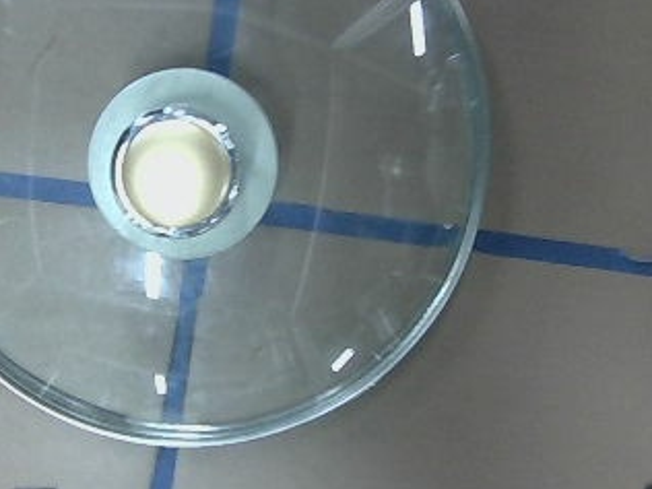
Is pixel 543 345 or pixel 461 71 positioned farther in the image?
pixel 543 345

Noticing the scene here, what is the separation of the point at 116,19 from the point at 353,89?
96 millimetres

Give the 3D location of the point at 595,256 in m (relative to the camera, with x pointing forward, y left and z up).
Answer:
(0.404, -0.111, -0.005)

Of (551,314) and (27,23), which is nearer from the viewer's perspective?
(27,23)

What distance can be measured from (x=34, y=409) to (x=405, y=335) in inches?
6.29

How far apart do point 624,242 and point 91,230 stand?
0.218 meters

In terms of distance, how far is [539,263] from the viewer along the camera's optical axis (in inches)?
15.85

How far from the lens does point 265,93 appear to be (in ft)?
1.251

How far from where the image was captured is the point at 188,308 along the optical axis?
1.300 ft

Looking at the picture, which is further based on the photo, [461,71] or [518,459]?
[518,459]

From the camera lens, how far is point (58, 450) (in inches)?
15.96

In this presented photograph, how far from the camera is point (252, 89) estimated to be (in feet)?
1.248

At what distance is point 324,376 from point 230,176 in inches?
4.81

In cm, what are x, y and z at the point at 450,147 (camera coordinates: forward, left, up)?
(39.0, -5.0, 3.9)

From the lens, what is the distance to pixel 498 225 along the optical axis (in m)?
0.398

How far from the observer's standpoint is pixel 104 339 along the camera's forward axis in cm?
39.6

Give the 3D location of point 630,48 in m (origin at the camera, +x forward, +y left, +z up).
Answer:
(0.387, -0.119, 0.077)

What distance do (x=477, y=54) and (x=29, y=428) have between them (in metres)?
0.239

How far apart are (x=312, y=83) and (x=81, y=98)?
9.1 centimetres

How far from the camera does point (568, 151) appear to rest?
39.4cm

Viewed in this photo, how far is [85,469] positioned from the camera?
0.408 metres
